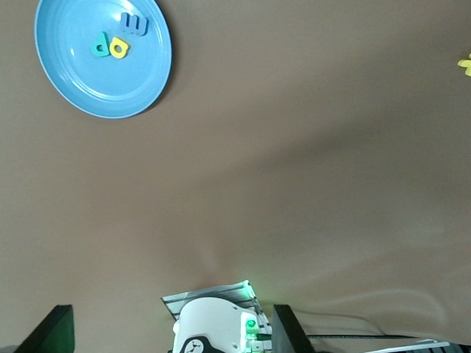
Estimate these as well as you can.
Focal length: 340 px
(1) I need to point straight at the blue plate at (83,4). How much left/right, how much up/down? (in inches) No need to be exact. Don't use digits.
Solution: Six inches left / eleven inches up.
